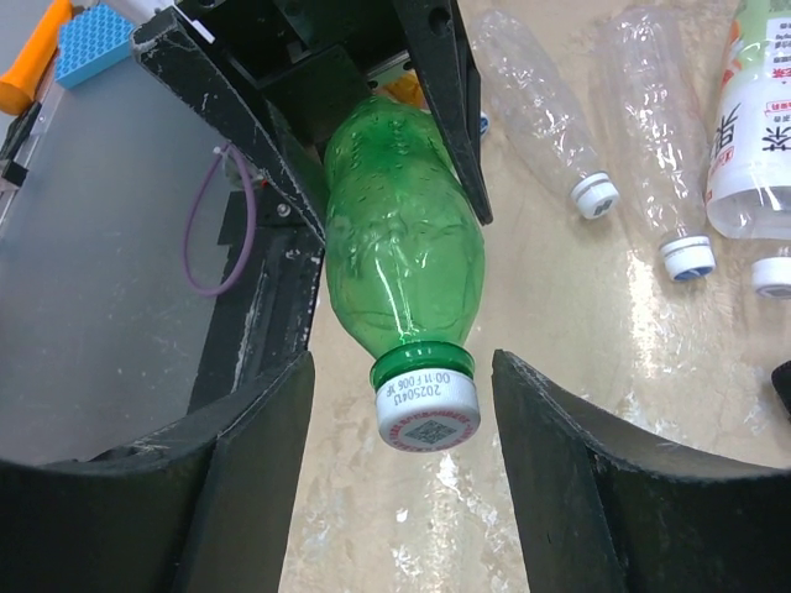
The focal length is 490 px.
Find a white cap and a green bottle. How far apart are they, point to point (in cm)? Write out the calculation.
White cap: at (427, 407), depth ~ 12.7 cm
Green bottle: at (404, 241), depth ~ 15.6 cm
Offset in the image plane ~ 4.7 cm
Depth offset = 15.6 - 12.7 = 2.9 cm
Distance = sqrt(offset in the image plane**2 + depth offset**2) = sqrt(4.7**2 + 2.9**2) = 5.5 cm
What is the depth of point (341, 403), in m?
0.413
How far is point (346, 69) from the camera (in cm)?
20.8
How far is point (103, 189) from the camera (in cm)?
61.9
